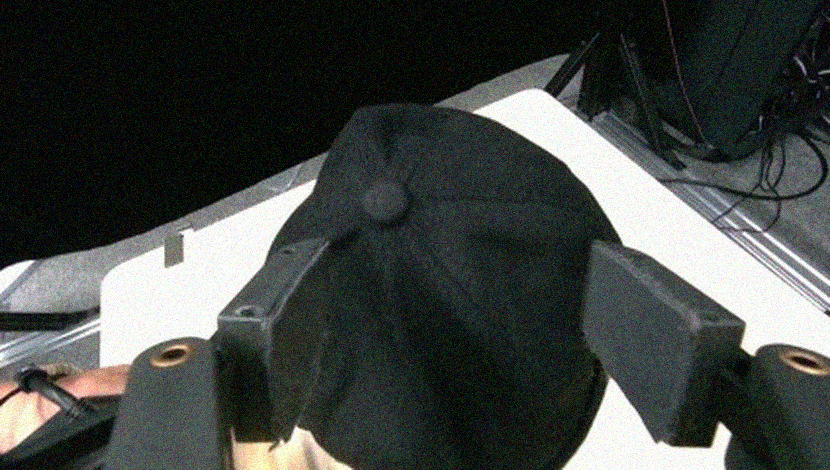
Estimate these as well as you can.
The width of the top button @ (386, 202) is 1.5 centimeters.
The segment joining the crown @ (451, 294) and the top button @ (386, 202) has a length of 3.7 centimeters.
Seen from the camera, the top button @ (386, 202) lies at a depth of 14.3 centimeters.
